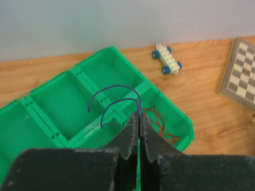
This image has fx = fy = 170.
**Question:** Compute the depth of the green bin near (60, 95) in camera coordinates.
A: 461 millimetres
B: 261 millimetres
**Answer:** A

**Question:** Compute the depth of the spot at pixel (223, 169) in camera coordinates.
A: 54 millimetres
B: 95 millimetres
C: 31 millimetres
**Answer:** C

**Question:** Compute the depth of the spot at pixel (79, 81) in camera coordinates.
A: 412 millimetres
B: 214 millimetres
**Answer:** A

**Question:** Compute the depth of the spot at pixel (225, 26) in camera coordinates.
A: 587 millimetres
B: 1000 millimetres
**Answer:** A

